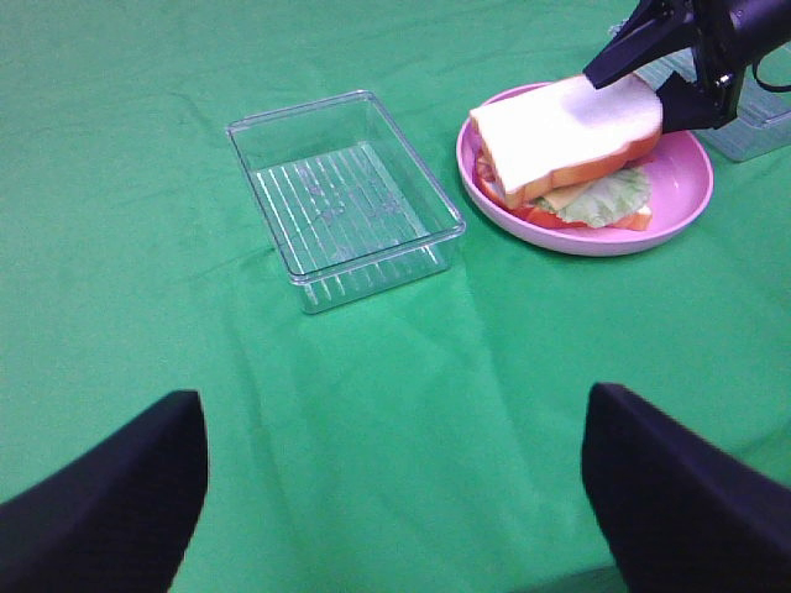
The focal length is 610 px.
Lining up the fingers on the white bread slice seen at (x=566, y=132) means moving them 5.6 inches right and 0.1 inches up.
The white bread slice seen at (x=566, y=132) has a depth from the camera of 19.1 inches.
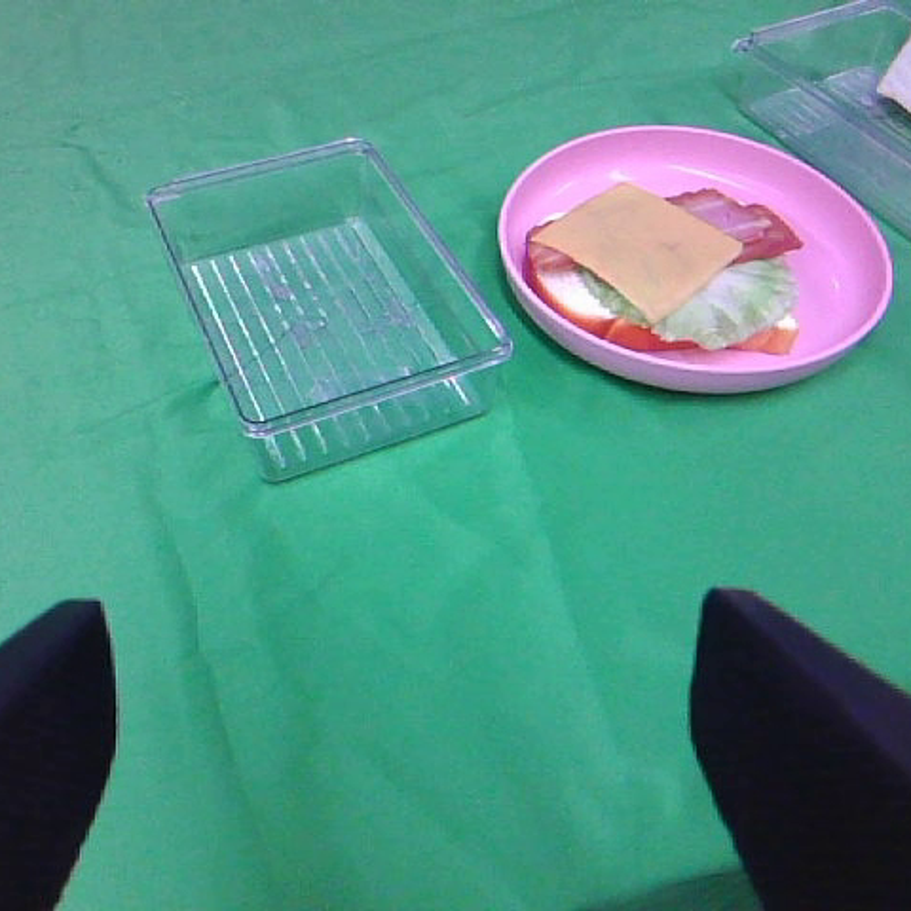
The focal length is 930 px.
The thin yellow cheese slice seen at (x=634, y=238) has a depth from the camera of 20.1 inches.
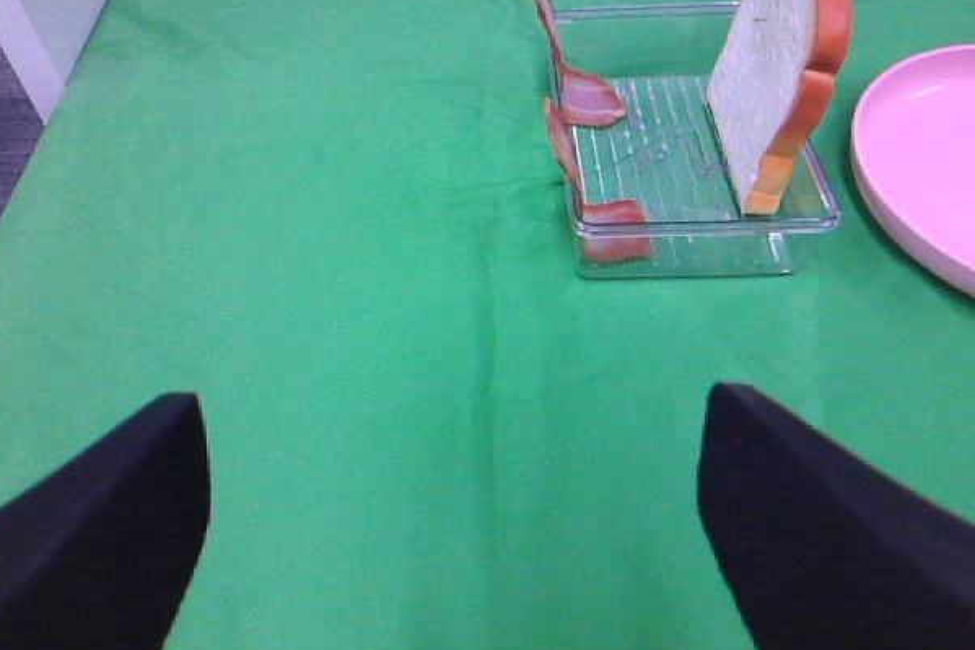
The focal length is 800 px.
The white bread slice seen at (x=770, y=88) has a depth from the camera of 17.0 inches.
